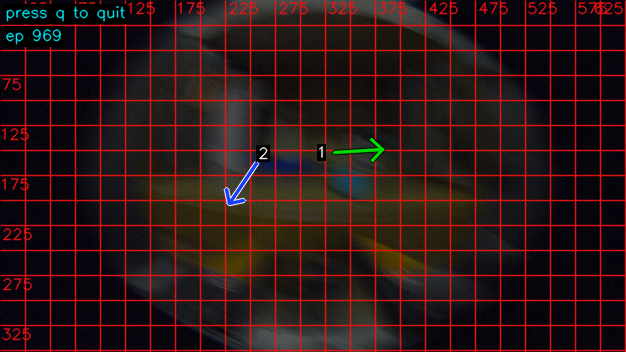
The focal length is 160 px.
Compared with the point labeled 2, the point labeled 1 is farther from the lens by 33.4 centimetres.
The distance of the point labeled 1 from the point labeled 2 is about 46.5 centimetres.
